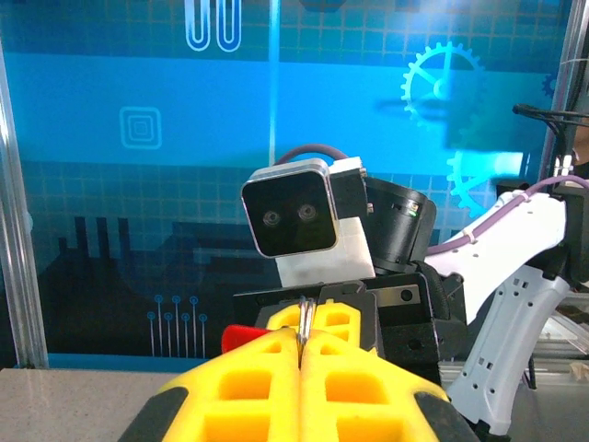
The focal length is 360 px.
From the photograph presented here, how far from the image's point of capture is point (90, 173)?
67.9cm

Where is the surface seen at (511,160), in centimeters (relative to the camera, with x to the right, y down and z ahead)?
(41.0, -11.3, 67.2)

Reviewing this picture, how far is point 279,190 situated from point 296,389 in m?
0.114

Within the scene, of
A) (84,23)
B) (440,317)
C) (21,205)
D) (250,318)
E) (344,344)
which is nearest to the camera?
(344,344)

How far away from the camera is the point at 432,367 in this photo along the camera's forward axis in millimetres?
168

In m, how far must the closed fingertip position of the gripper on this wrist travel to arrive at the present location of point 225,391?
0.028

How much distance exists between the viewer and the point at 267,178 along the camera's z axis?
168mm

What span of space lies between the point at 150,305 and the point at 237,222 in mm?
261

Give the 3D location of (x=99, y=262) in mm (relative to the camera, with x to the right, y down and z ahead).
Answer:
(-396, 86, 724)

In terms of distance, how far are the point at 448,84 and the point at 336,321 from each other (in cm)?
62.4

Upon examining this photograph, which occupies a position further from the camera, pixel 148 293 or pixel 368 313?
pixel 148 293

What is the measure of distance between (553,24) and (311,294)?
2.380 ft

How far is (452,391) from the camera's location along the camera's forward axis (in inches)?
17.58

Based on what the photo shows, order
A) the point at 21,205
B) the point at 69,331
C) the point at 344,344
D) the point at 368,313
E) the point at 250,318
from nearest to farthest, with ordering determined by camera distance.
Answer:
the point at 344,344 < the point at 368,313 < the point at 250,318 < the point at 21,205 < the point at 69,331

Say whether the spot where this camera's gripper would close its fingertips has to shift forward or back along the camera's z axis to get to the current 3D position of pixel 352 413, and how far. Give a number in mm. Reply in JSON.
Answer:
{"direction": "back", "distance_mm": 36}

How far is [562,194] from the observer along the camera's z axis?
0.374 metres

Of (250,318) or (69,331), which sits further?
(69,331)

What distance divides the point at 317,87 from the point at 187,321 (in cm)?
53.8

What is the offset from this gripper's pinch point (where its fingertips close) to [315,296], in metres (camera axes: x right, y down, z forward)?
(0.009, 0.003, 0.083)

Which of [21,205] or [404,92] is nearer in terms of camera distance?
[404,92]

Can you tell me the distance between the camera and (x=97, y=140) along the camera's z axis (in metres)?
0.664

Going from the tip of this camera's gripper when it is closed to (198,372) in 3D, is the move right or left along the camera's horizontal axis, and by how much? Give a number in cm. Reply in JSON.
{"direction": "left", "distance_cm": 2.0}

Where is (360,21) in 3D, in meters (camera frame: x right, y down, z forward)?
(0.113, -0.342, 0.613)

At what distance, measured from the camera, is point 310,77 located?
636 millimetres

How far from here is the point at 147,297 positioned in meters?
0.741

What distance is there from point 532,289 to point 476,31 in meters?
0.461

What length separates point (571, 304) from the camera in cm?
104.9
